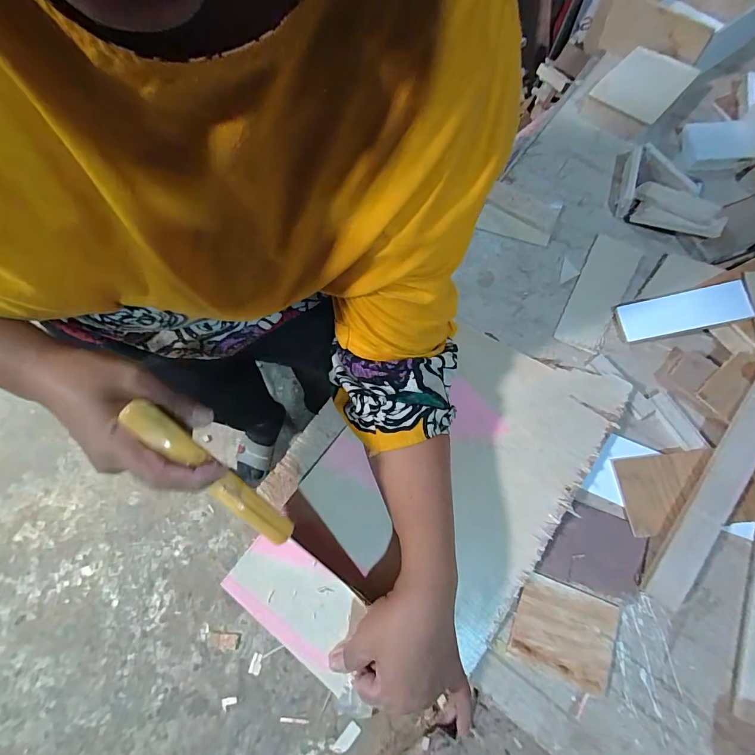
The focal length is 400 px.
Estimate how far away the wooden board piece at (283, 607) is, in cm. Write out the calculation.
Endpoints: (229, 571), (350, 685)
Physical span ≈ 15.0 cm
Span in pixels = √((350 - 229)² + (685 - 571)²) = 166 px
Distance from the camera = focal length · physical span / span in pixels = 400 · 15.0 / 166 = 36.1 cm
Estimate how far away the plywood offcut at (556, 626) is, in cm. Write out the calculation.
Endpoints: (513, 614), (612, 654)
Physical span ≈ 9.4 cm
Span in pixels = √((612 - 513)² + (654 - 614)²) = 107 px
Distance from the camera = focal length · physical span / span in pixels = 400 · 9.4 / 107 = 35.1 cm
